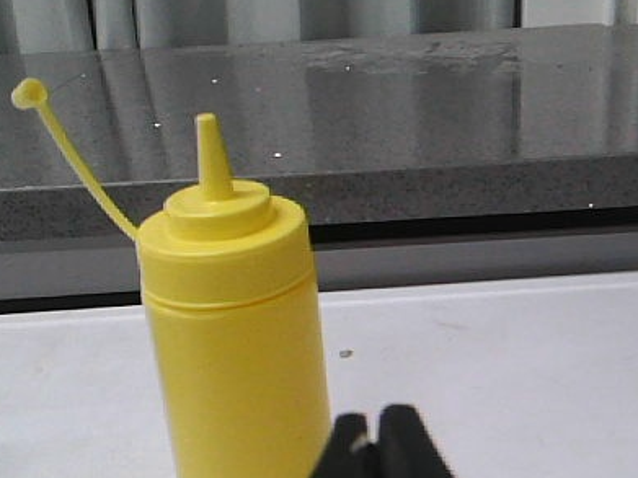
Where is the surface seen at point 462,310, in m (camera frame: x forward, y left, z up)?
(0.556, -0.101, -0.050)

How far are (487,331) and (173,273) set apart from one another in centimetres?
30.1

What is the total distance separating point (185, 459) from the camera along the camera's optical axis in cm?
32.7

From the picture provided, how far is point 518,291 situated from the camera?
0.58 m

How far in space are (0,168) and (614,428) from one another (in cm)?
47.2

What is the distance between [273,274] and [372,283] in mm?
343

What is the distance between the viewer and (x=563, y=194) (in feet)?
1.89

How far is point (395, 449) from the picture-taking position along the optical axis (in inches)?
3.84

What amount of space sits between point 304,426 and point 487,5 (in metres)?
0.93

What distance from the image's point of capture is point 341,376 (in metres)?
0.50

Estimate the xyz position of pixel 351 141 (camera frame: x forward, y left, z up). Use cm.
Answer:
(64.6, -2.6, 7.9)

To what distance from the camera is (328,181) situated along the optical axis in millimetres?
580

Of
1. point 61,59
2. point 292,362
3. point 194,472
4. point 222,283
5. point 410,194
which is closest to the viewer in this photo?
point 222,283

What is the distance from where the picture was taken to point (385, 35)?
1.16 metres

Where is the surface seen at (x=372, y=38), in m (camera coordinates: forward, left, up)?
(1.101, -0.074, 0.274)

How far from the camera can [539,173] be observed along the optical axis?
56.9cm

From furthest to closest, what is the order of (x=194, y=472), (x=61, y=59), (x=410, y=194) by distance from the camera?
(x=61, y=59)
(x=410, y=194)
(x=194, y=472)

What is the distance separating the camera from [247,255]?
27.4cm

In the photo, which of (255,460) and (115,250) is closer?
(255,460)

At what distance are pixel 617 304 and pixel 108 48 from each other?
0.83 m

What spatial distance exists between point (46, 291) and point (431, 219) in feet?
0.97

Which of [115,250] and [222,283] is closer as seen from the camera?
[222,283]

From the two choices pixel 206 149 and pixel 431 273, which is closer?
pixel 206 149
